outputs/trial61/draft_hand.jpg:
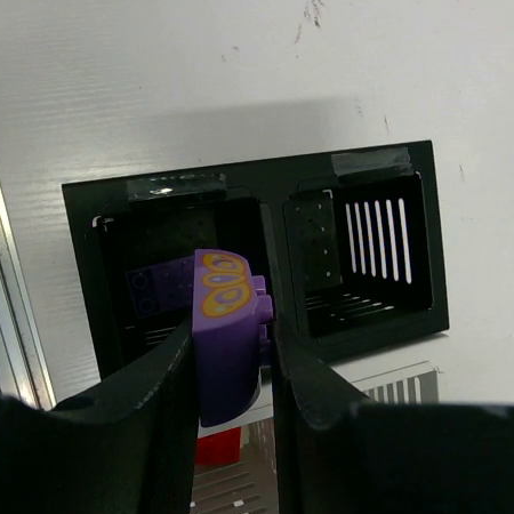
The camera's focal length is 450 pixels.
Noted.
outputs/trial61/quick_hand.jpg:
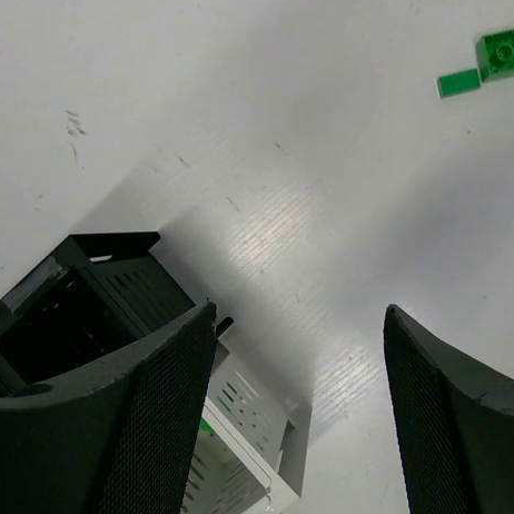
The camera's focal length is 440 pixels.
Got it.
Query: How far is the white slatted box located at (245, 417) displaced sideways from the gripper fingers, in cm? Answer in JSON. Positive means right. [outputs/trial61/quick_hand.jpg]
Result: {"right_cm": -4.4}
